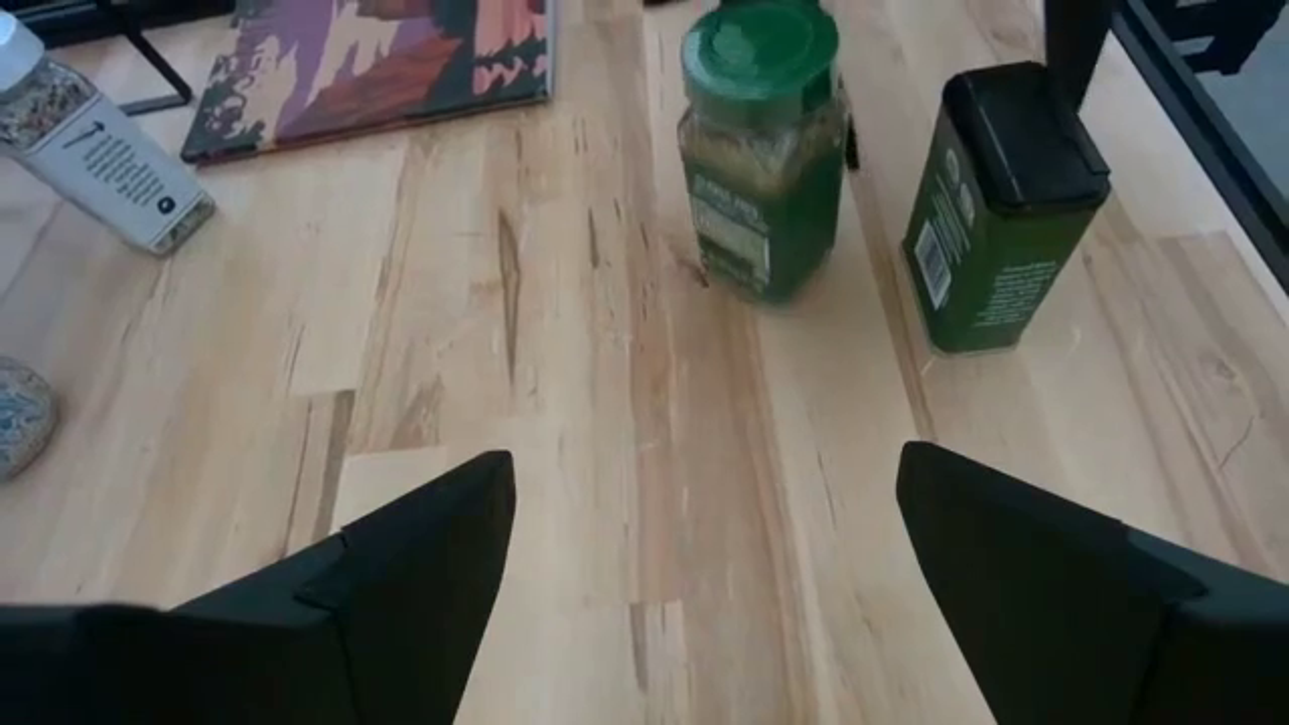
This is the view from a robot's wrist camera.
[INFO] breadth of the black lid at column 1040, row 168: 31 millimetres
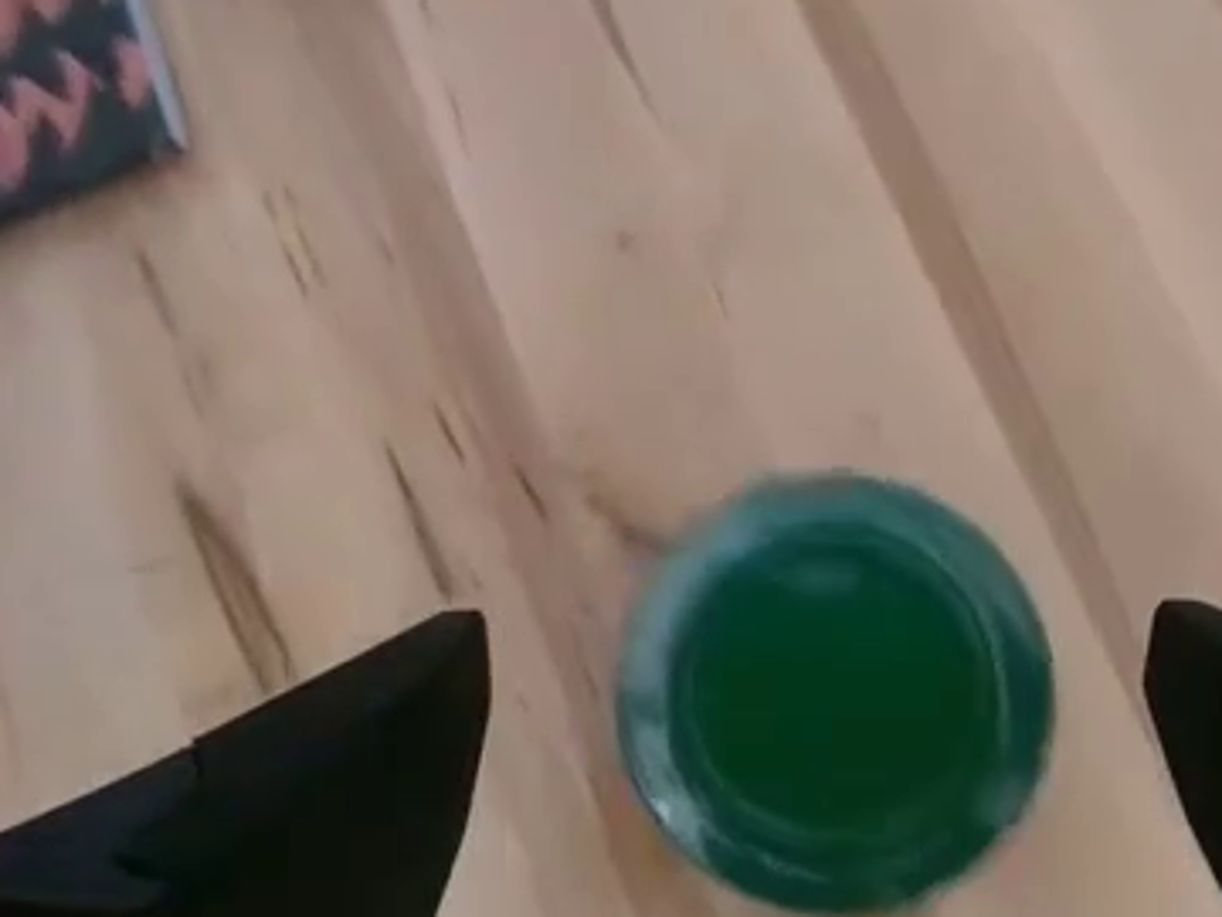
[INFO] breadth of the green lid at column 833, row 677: 43 millimetres
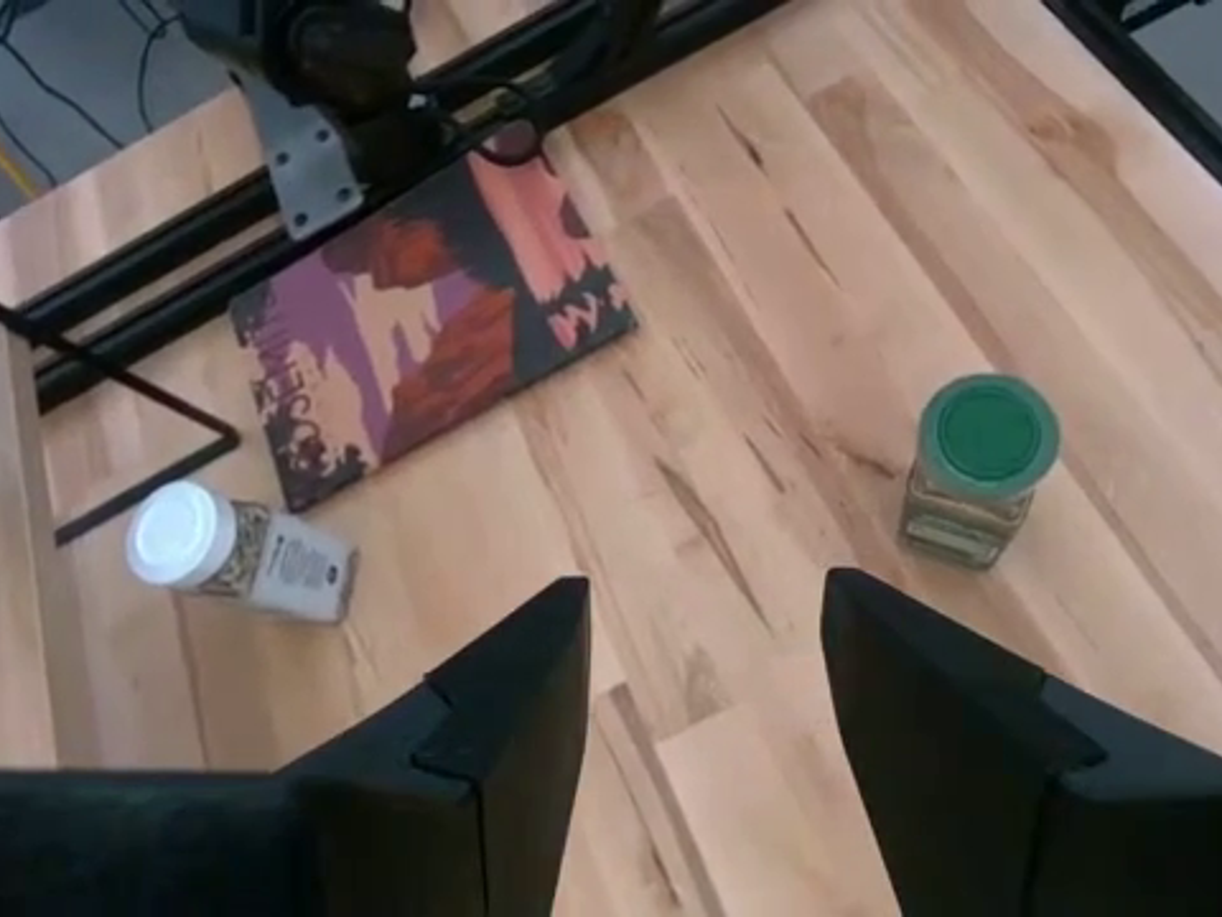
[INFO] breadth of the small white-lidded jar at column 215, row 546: 42 millimetres
